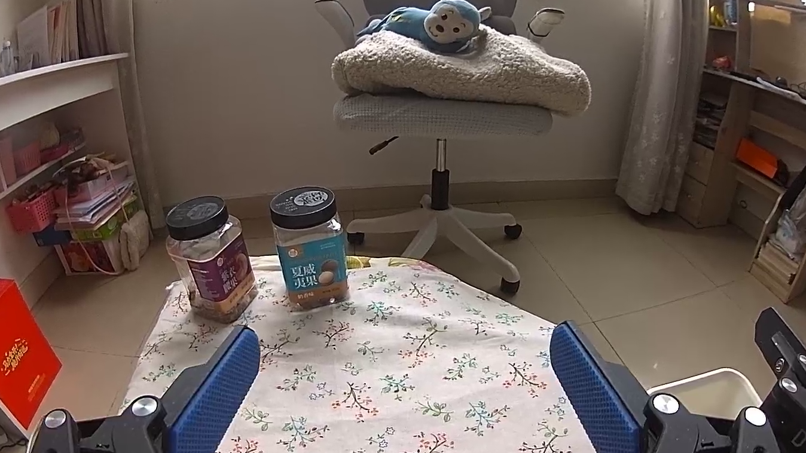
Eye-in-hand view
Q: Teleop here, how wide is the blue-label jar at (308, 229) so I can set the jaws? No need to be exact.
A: 9 cm
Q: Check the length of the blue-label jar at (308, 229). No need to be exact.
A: 17 cm
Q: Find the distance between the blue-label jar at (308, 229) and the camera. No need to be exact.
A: 47 cm
